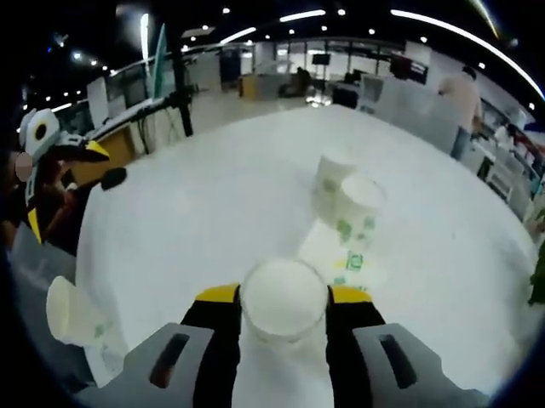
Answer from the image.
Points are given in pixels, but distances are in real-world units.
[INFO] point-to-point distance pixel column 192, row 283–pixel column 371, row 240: 23.6 centimetres.
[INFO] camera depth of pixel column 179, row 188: 30.5 centimetres.
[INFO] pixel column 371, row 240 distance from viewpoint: 22.6 centimetres.
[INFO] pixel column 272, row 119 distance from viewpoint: 60.6 centimetres.
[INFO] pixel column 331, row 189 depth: 22.6 centimetres.
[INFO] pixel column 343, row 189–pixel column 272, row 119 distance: 53.6 centimetres.
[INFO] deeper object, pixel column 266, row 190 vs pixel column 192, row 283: Pixel column 266, row 190.
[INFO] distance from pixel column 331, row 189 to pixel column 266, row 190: 11.6 centimetres.
